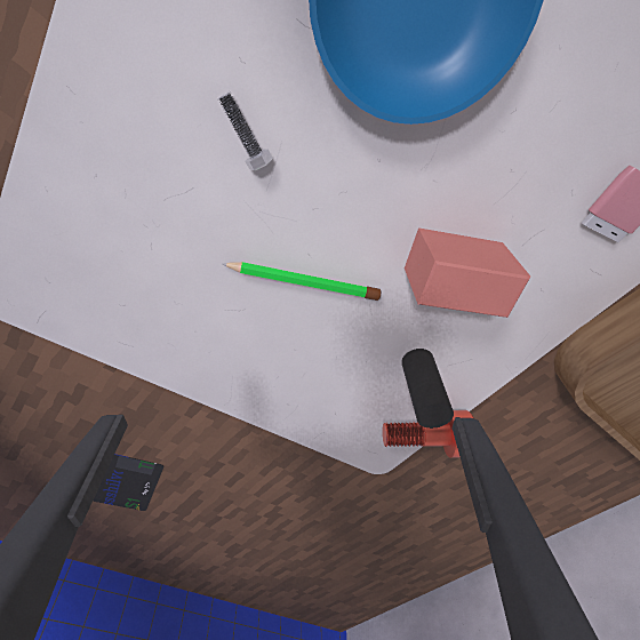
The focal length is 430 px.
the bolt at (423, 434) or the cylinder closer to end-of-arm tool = the cylinder
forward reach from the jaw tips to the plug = 0.152 m
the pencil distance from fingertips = 0.146 m
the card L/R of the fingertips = left
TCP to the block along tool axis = 0.110 m
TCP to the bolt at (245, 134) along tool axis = 0.140 m
